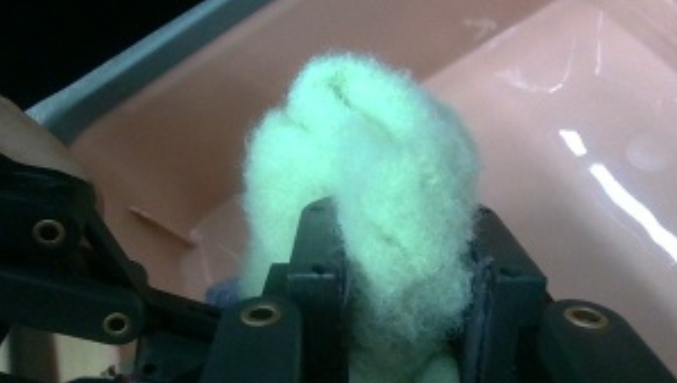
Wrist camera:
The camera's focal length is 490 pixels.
<question>0.06 meters — is the surface at (57, 291) closer than that to the camera?</question>
<answer>No.</answer>
<question>Locate a pink tub and estimate the distance from the camera (metres).</question>
<answer>(660, 116), 0.19 meters</answer>
